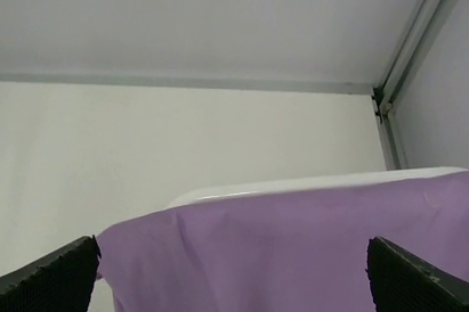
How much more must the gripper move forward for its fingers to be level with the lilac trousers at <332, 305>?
1.6 in
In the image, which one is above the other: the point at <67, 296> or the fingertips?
the fingertips
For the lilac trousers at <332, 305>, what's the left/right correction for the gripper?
2.4 in to the right
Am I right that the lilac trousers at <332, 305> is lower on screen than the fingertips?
yes
